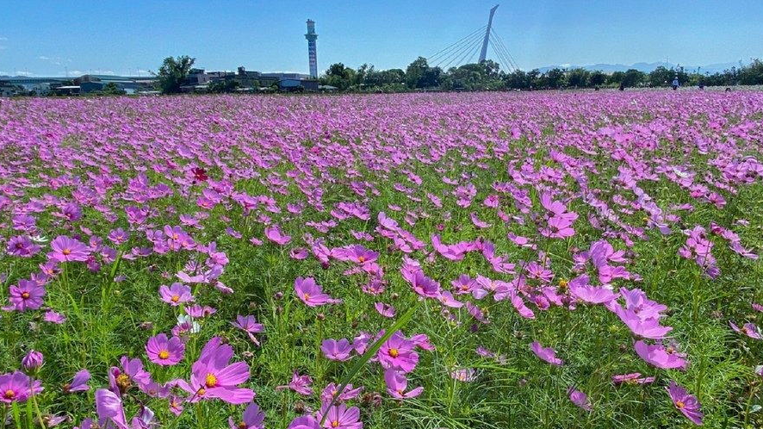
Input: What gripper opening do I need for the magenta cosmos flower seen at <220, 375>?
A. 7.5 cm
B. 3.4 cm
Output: A.
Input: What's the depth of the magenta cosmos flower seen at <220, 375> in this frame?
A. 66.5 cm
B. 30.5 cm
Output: A.
